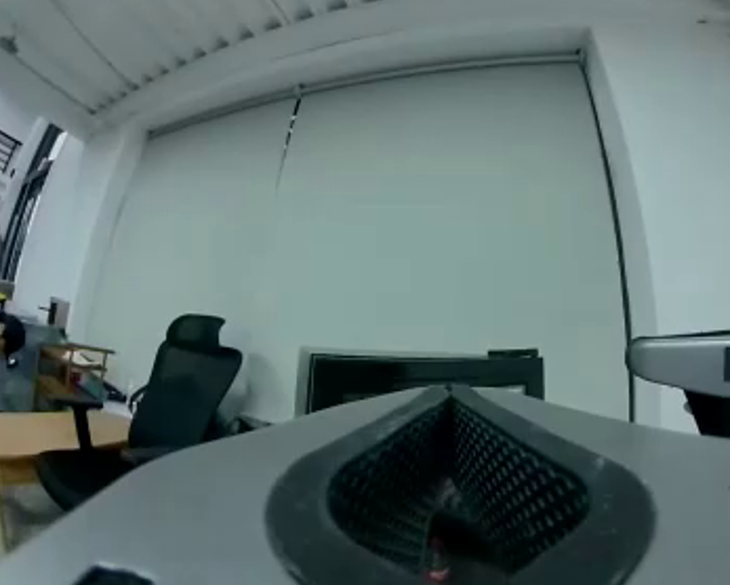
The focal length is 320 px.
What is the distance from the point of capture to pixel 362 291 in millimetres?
1470

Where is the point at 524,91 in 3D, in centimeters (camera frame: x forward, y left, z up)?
(127.4, -79.5, 103.1)

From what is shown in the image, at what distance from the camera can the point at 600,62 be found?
3.131ft

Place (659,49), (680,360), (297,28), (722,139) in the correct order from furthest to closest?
(297,28) > (659,49) > (722,139) > (680,360)

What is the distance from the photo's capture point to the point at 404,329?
1367 mm

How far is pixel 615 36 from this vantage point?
91.3 centimetres

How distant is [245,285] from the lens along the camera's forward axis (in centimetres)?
176.0

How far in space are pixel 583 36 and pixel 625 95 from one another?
1.679ft

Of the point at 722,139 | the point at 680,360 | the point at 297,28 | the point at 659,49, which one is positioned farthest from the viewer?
the point at 297,28

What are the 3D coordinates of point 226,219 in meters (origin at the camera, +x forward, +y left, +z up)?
(1.912, 0.860, 0.415)

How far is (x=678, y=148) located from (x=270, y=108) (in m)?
2.368

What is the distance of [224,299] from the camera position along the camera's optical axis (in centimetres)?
180.7

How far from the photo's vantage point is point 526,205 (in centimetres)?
121.4

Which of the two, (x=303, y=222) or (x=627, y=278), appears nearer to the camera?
(x=627, y=278)

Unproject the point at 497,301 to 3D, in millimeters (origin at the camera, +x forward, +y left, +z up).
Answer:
(1222, -531, -52)

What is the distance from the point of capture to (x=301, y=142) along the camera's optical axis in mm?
1782

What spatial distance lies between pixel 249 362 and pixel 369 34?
1877 millimetres

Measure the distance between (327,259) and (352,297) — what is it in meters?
0.236

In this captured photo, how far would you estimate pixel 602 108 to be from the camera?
1039mm

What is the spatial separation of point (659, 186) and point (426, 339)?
1.128 metres

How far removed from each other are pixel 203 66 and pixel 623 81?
276.0cm

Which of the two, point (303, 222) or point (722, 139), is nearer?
point (722, 139)
